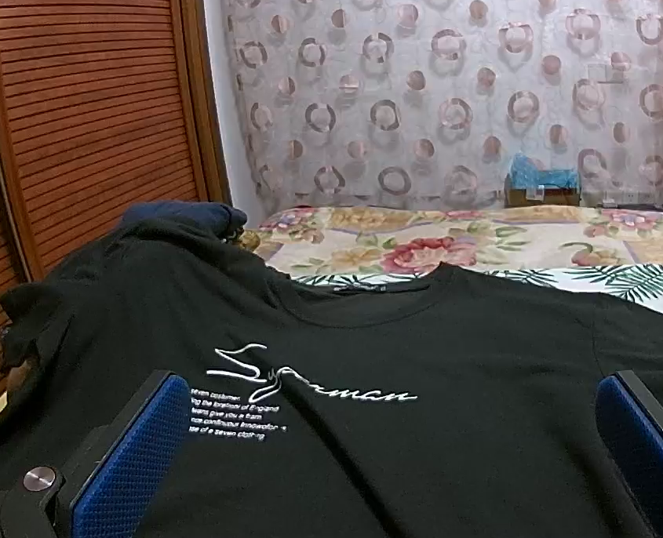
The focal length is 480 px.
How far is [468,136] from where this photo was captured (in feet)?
6.834

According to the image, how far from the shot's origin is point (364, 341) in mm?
425

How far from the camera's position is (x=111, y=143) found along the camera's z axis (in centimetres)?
115.6

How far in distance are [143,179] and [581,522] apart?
1308 mm

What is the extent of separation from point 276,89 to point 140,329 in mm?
2058

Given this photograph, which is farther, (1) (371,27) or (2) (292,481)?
(1) (371,27)

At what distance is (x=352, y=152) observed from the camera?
90.34 inches

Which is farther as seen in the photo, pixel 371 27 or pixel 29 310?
pixel 371 27

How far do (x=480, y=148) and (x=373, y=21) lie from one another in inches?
30.00

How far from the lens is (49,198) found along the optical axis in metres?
0.973

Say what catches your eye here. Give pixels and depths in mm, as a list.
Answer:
- floral bedspread (475, 243): 1312 mm

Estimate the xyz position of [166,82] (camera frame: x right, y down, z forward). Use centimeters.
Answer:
(-50.5, -54.3, 133.5)

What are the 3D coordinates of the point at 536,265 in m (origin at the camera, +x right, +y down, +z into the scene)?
(0.498, -0.005, 1.126)

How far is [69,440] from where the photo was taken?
1.125 ft

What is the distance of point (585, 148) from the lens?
1.891m

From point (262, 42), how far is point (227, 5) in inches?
11.22

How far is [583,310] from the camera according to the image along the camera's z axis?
1.301 ft

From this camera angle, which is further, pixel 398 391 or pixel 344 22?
pixel 344 22
